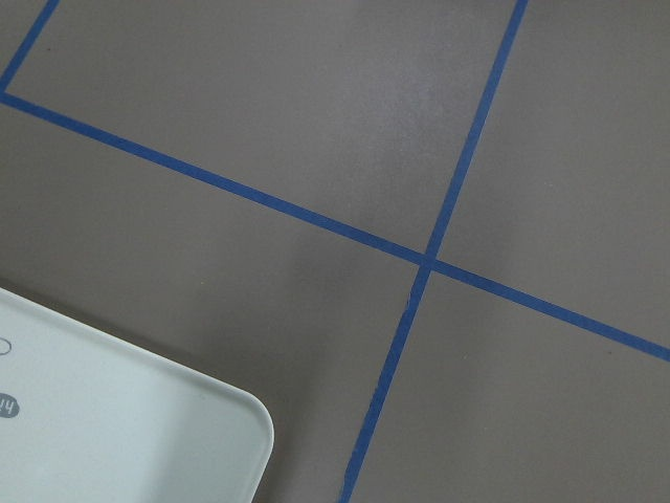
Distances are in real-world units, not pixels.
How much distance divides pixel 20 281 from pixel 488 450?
0.396m

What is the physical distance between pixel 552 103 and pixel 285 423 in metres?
0.362

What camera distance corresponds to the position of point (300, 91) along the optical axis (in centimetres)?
43.1

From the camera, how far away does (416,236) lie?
1.339ft

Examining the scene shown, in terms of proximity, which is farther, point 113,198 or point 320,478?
point 113,198

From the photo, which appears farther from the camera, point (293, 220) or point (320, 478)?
point (293, 220)

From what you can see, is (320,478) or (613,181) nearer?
(320,478)

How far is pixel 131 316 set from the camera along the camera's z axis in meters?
0.387

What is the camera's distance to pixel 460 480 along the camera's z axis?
0.370 metres

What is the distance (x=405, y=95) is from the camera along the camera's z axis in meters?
0.434

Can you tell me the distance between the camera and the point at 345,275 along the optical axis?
39.9 cm

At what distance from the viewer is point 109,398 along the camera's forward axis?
0.371m

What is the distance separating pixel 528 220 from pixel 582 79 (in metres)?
0.148

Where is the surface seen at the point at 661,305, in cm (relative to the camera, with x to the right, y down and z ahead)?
(27.3, 4.7, 40.3)

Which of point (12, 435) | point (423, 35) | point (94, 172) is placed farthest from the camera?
point (423, 35)

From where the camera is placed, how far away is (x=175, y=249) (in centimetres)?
39.9

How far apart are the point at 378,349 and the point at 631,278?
0.733ft

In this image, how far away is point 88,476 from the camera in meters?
0.360

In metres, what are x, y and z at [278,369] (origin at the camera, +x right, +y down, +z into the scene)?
(-0.045, 0.095, 0.383)

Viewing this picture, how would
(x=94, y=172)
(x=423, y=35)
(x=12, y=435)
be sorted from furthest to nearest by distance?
(x=423, y=35) → (x=94, y=172) → (x=12, y=435)

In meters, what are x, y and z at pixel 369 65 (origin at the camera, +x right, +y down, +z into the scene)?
(0.031, -0.167, 0.439)

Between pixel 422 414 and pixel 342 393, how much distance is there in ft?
0.211

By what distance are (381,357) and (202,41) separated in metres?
0.322
